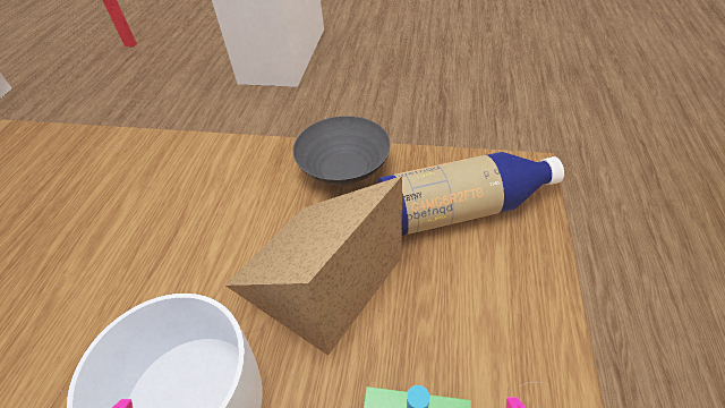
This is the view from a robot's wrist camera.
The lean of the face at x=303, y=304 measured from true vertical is 0°.
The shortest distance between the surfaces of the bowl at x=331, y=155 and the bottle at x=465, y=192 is 0.7 inches.
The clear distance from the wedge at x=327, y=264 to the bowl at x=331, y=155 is 1.0 inches.
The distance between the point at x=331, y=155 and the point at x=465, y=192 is 7.9 inches.
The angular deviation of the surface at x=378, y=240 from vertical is 0°.
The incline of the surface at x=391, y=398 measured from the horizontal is 0°.
